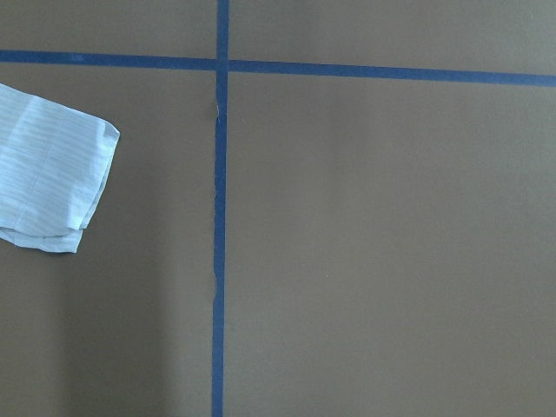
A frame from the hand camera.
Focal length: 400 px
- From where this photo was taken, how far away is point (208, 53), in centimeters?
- 34.6 cm
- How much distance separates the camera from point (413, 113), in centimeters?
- 36.5 cm
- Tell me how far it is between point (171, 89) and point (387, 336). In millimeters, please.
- 292 mm
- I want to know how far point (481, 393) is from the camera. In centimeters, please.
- 38.0 cm
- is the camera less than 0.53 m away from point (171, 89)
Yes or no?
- yes
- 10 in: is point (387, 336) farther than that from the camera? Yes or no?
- yes
